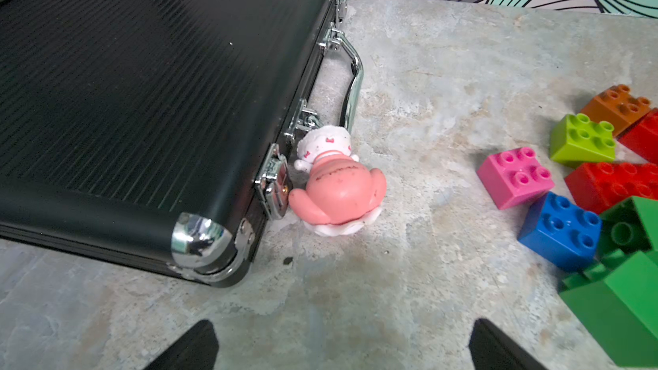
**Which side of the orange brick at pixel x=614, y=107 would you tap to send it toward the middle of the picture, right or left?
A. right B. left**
A

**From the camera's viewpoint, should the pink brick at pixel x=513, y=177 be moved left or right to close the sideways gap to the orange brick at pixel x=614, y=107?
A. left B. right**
B

